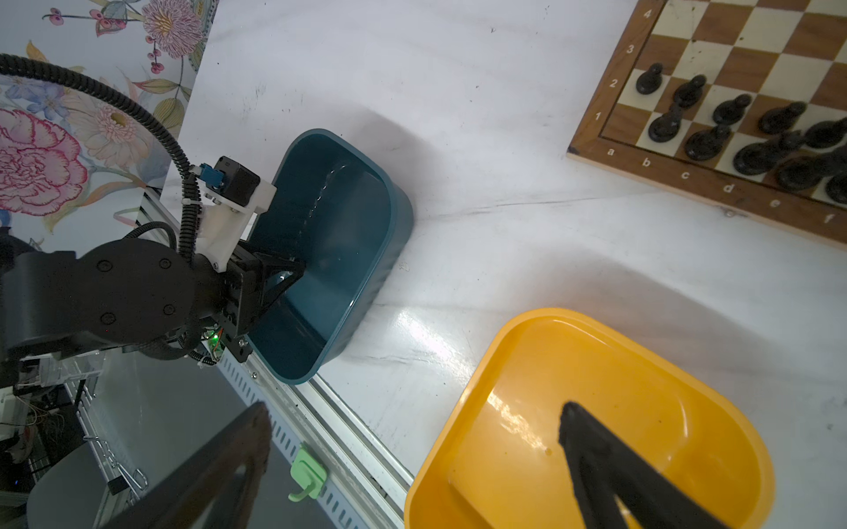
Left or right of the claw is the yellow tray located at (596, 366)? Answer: right
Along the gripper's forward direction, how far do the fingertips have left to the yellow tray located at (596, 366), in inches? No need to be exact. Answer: 5 inches
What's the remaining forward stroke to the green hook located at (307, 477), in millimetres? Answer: 152 millimetres
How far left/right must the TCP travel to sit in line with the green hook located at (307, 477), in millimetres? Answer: left: 130 millimetres
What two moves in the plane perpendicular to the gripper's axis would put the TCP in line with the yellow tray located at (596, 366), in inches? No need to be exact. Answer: right: 6 inches / down: 4 inches
